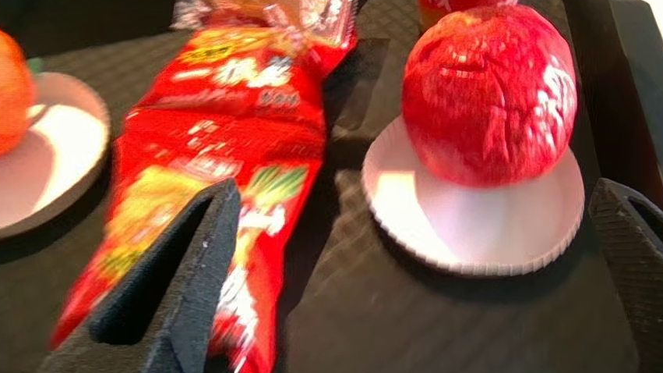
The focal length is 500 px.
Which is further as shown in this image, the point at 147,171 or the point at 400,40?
the point at 400,40

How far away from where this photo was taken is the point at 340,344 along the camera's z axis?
0.709 feet

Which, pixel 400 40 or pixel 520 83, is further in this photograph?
pixel 400 40

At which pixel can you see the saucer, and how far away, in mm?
(472,227), 239 mm

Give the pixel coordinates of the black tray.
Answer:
(656, 83)

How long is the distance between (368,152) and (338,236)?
0.045 m

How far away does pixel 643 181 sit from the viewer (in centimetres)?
22.8

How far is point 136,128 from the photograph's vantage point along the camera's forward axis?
0.242 metres

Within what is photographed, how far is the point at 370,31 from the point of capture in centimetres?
33.5

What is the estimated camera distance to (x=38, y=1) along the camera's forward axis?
0.354m

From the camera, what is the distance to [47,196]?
0.251 m

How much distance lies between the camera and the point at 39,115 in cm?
29.0

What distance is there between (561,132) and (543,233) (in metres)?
0.056

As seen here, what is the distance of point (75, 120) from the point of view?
0.283m

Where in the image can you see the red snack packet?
(220,154)

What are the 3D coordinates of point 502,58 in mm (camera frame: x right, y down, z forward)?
(66, -49, 190)

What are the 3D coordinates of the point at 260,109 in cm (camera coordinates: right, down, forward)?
(-3.3, -3.6, 24.5)

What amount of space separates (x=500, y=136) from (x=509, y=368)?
0.100 meters

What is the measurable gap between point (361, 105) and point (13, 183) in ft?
0.599
